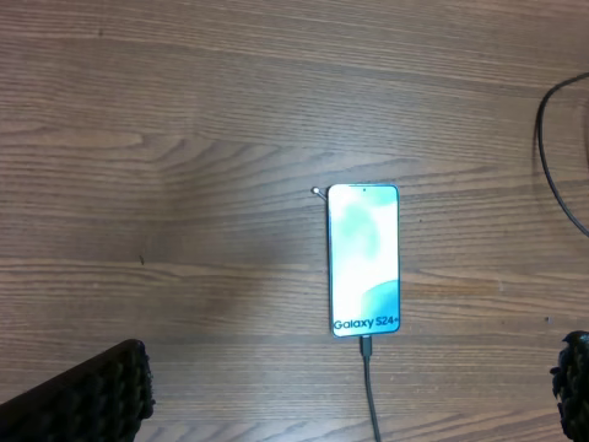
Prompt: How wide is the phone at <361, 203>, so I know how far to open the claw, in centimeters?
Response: My estimate is 7.3 centimeters.

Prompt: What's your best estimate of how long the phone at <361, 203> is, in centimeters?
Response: About 15.6 centimeters, I think.

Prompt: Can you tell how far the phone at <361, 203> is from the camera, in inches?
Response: Estimated at 16.2 inches.

